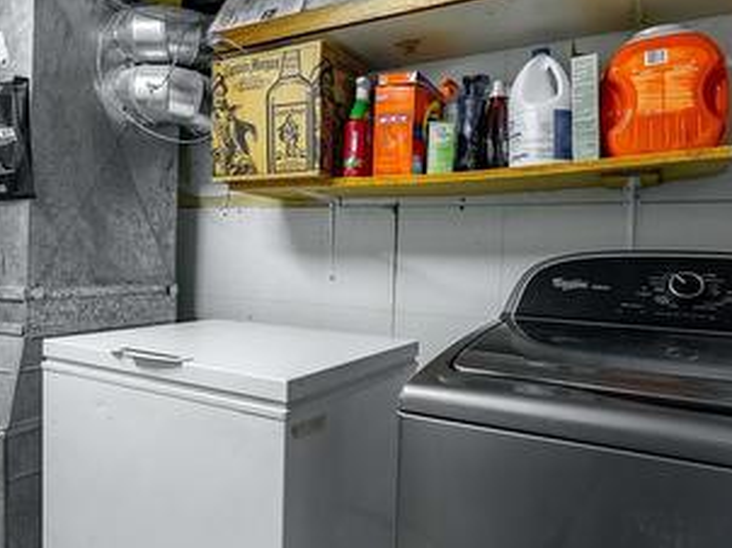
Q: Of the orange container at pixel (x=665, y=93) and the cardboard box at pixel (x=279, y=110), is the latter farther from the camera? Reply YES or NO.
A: YES
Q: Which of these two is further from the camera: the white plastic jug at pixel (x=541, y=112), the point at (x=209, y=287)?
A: the point at (x=209, y=287)
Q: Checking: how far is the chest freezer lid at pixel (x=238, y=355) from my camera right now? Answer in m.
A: 1.32 m
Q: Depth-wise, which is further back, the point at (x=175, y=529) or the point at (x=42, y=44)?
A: the point at (x=42, y=44)
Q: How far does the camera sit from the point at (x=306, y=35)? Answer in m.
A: 1.55 m
